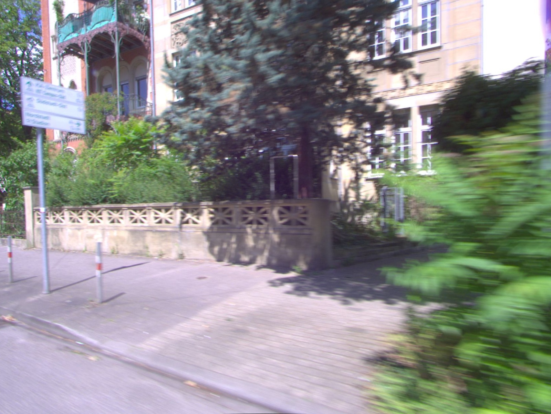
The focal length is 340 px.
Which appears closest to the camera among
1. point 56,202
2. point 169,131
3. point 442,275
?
point 442,275

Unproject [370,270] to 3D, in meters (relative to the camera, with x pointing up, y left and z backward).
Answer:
(-1.21, -1.87, -6.72)

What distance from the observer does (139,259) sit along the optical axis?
338 inches

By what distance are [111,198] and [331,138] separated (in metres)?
6.90

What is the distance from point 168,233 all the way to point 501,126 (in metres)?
7.24

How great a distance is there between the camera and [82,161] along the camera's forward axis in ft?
51.5

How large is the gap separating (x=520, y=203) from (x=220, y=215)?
20.3 ft

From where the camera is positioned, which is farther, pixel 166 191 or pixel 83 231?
pixel 83 231

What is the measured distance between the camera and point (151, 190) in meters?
9.45

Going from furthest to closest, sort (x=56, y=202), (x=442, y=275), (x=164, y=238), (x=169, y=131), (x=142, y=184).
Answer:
(x=56, y=202), (x=142, y=184), (x=164, y=238), (x=169, y=131), (x=442, y=275)

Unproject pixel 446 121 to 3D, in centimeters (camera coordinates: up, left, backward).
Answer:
(129, -268, -544)

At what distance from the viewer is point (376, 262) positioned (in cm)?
767

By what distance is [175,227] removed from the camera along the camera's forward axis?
28.0ft

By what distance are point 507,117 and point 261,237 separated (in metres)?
4.76

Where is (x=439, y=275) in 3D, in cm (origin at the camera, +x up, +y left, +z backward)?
(-121, -301, -630)

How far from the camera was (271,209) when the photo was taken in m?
7.31

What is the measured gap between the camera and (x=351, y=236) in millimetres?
8151

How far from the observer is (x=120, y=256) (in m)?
9.02

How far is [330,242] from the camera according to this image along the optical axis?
697 centimetres

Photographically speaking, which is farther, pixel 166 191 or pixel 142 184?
pixel 142 184

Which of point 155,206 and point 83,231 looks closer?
point 155,206

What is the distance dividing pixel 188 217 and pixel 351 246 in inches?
157

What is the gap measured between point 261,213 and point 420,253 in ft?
14.1
